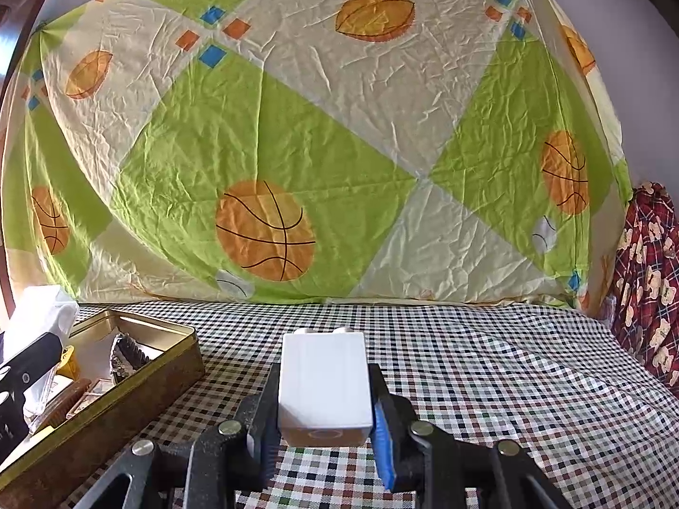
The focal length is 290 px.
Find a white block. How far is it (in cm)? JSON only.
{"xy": [322, 385], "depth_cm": 9.7}
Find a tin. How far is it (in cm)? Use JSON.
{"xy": [95, 426], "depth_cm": 16.1}
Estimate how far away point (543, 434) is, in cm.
18.5
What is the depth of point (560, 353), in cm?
30.3
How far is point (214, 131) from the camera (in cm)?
37.6
